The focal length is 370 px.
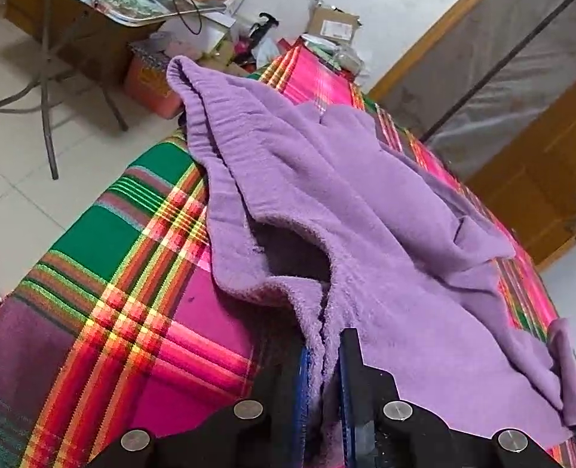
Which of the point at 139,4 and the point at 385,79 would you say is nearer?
the point at 139,4

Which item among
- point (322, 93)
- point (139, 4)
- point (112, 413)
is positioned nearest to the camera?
point (112, 413)

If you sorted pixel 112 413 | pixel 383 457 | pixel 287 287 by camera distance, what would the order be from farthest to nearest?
pixel 287 287 → pixel 112 413 → pixel 383 457

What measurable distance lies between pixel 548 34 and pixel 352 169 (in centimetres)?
209.7

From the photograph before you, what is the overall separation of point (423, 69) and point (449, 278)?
1838 mm

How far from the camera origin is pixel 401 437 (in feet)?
0.228

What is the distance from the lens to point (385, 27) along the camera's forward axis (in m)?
1.461

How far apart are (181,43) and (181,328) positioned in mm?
1492

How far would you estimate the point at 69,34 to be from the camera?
76.6 cm

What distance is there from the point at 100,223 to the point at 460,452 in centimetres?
16.4

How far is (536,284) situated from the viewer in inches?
25.37

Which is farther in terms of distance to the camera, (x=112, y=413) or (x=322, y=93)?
(x=322, y=93)

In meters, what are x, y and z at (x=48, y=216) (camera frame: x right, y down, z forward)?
(-0.662, -0.050, 0.859)

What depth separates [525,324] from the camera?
0.433 m

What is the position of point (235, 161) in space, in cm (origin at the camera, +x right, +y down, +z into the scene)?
(-3.3, -4.4, 22.3)

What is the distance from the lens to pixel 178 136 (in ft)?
0.767

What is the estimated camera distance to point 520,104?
172.0 centimetres

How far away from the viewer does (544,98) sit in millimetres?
1653

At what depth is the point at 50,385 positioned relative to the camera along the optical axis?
100mm

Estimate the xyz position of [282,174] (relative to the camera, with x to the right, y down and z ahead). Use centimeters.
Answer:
(-0.4, -3.7, 22.7)

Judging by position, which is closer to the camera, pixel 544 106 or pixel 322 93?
pixel 322 93

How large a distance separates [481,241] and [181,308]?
0.241 metres

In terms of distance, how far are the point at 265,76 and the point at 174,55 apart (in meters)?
1.173
